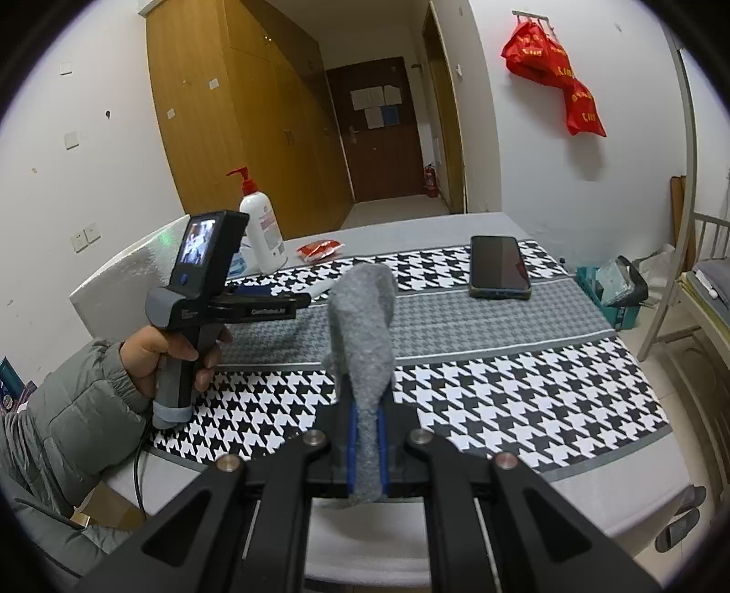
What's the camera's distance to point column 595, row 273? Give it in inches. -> 45.5
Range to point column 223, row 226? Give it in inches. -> 8.3
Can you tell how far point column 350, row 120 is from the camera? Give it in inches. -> 124.6
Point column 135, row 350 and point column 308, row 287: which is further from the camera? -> point column 308, row 287
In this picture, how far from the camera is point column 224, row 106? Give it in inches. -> 42.6
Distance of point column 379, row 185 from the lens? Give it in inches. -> 145.5
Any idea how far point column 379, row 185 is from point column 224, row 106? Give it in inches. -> 112.8
